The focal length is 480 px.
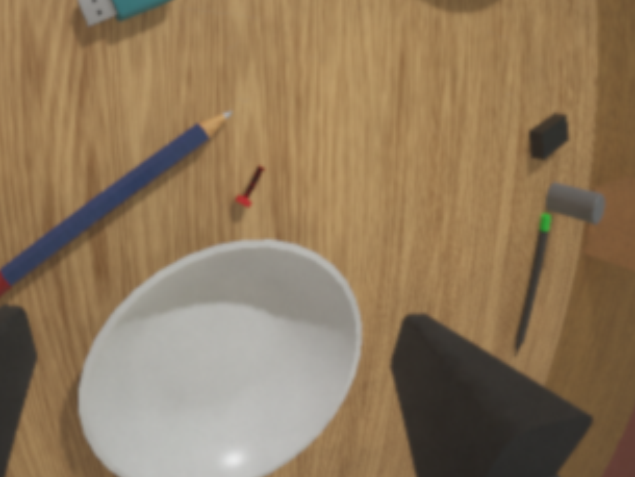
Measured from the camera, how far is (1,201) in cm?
15.6

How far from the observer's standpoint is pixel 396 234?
0.277 metres

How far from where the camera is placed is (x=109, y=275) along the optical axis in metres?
0.191

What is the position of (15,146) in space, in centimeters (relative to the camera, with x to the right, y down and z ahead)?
(-11.2, -3.3, 15.4)

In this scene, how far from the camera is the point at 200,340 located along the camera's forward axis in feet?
0.724

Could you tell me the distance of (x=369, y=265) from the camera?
0.272 meters

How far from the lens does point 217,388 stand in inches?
9.25

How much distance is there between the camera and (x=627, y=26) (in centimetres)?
179.6

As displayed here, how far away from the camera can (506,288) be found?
0.369 meters
